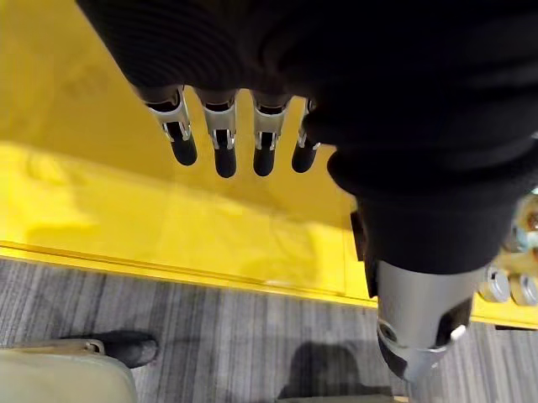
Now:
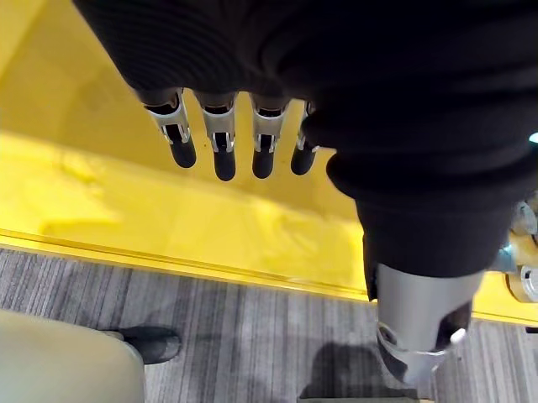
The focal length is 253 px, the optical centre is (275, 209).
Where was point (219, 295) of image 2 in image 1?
[198, 297]
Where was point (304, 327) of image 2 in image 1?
[283, 328]
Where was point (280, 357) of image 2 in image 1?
[259, 358]
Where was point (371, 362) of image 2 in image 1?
[347, 360]
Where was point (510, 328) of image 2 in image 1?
[480, 326]
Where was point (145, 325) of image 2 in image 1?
[121, 329]
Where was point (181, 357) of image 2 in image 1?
[158, 360]
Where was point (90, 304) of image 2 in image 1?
[63, 308]
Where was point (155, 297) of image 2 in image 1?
[131, 301]
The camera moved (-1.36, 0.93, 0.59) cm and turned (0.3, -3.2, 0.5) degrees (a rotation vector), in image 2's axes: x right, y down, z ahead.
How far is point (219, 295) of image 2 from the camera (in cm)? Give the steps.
Same point in image 1: (198, 297)
Lens distortion: small
Corrected for the turn = (198, 297) rotated by (-0.3, 3.2, -0.5) degrees = (214, 298)
Disparity in x = 214 - 219 = -5 px, too small to triangulate
Estimated depth ≈ 58.8 cm
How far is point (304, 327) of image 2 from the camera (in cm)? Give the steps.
Same point in image 1: (283, 328)
Lens distortion: small
Corrected for the turn = (283, 328) rotated by (-0.3, 3.2, -0.5) degrees = (298, 330)
Disparity in x = 298 - 304 = -6 px, too small to triangulate
Estimated depth ≈ 63.1 cm
